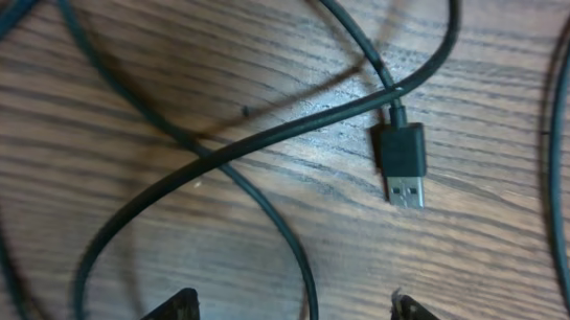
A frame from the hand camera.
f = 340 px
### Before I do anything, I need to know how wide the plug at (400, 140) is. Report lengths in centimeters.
1.5 centimeters

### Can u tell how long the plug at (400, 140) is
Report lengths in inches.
1.2 inches

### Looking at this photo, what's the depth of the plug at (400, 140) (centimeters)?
11.5 centimeters

